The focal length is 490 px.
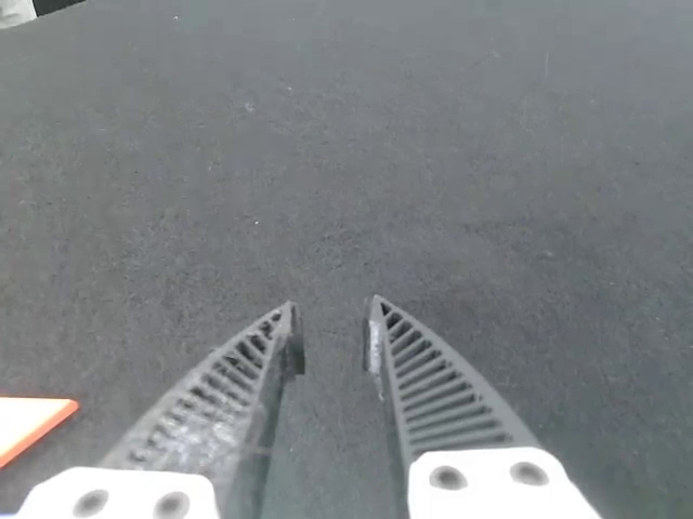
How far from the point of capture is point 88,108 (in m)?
0.29

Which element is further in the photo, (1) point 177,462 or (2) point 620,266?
(2) point 620,266

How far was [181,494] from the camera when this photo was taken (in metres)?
0.07

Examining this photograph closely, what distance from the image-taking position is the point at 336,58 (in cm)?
30.1

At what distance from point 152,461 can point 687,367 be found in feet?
0.64

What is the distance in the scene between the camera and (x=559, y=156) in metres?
0.25

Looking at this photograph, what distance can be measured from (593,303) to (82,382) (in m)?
0.21

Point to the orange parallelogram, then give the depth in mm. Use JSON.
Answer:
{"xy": [27, 424], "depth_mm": 183}

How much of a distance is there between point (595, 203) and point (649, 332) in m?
0.07

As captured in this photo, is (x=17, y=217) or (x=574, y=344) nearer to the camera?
(x=574, y=344)

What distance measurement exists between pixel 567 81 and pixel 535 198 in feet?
0.29

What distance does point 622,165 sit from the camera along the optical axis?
0.799 feet

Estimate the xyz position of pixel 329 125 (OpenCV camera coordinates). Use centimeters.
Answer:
(-0.6, -6.9, 27.0)

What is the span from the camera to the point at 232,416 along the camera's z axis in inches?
3.63

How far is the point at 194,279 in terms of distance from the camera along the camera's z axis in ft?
0.73

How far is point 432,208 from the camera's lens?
236mm

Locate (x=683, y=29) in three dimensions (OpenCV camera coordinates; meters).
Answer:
(0.210, -0.136, 0.299)

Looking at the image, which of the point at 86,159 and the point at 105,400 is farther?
the point at 86,159
